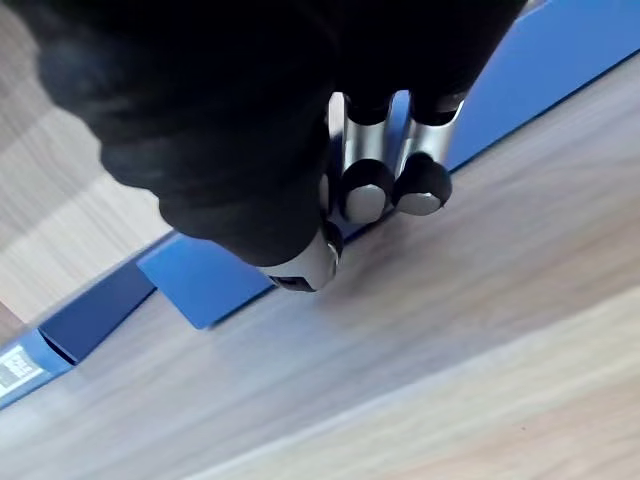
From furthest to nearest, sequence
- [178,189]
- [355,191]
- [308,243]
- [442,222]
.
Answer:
[442,222] > [355,191] > [308,243] > [178,189]

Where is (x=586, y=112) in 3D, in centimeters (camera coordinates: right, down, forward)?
(13.9, -7.0, 14.9)

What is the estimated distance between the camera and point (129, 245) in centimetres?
44.1

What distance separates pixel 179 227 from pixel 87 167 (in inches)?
17.66

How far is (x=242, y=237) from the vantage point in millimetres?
71

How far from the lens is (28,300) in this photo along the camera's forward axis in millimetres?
479

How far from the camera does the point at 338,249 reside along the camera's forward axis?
113 mm

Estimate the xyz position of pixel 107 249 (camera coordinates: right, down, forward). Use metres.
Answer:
(-0.300, -0.003, 0.442)

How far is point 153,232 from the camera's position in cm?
43.5

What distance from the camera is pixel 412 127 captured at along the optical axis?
11.3cm

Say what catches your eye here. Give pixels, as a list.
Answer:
- shelf (450, 331)
- folder (560, 51)

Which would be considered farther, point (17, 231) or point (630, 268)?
point (17, 231)

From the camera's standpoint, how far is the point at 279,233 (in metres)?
0.074

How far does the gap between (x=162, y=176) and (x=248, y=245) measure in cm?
2.7

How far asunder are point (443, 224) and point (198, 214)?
0.376ft

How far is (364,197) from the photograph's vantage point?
107 millimetres

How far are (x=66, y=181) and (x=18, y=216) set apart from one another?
10.4 centimetres

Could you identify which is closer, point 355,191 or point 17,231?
point 355,191
